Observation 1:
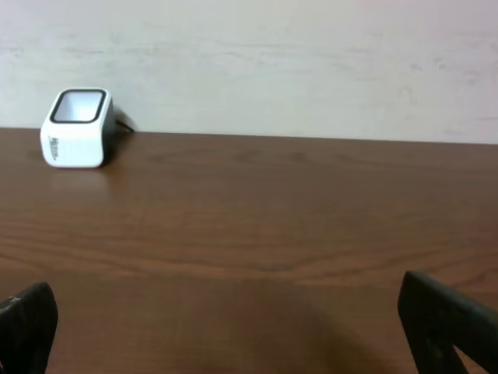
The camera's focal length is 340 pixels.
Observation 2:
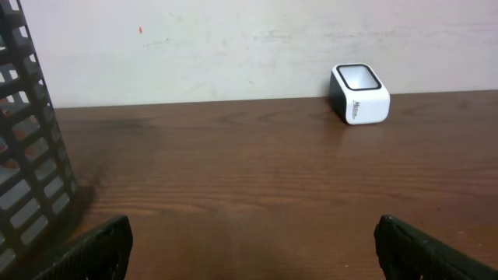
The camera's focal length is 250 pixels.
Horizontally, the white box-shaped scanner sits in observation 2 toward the right.
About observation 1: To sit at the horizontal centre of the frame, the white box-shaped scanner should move right.
